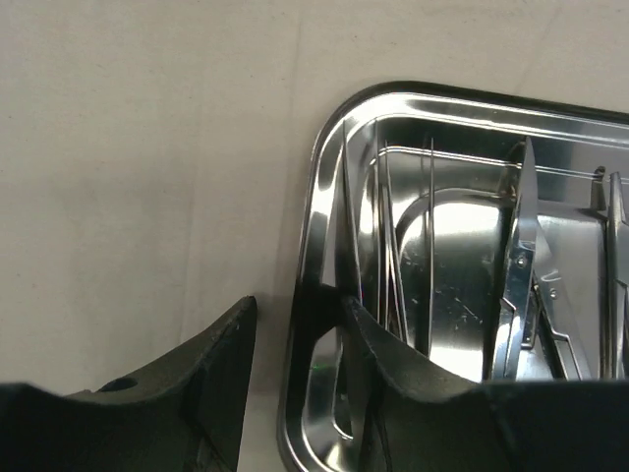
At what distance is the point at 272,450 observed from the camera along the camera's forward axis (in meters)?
0.152

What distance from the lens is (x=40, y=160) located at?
14.3cm

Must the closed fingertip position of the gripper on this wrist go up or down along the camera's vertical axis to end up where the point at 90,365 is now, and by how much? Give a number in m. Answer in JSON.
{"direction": "down", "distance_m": 0.025}

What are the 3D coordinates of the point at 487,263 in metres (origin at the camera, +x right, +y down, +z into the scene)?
(0.065, 0.009, 0.148)

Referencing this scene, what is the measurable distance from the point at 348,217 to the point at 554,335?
0.095 metres

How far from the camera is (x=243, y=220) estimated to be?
14.7cm

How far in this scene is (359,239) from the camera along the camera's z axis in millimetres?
146

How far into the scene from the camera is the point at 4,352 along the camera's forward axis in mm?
147

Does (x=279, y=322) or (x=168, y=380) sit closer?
(x=168, y=380)

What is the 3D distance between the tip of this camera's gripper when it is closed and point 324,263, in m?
0.019

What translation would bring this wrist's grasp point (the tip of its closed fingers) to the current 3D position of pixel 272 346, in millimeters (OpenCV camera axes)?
(-11, 18, 2)

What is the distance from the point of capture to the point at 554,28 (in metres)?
0.147

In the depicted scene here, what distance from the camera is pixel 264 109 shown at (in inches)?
5.71

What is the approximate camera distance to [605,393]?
3.3cm

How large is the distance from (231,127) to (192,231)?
0.042 m

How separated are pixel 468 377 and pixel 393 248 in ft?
0.193

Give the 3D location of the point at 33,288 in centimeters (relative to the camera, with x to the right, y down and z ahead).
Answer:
(-11.1, 1.9, 14.6)

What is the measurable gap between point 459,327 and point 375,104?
0.299 ft

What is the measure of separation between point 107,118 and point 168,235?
5.0 cm

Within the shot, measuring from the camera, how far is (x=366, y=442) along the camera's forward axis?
7.9 cm

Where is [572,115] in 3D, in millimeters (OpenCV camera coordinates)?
(97, -48, 146)

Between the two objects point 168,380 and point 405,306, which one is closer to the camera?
point 168,380

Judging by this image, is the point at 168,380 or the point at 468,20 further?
the point at 468,20

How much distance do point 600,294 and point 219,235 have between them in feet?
0.499

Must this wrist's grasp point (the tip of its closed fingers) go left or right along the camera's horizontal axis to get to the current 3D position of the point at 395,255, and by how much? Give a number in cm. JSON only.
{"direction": "right", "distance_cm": 3.7}
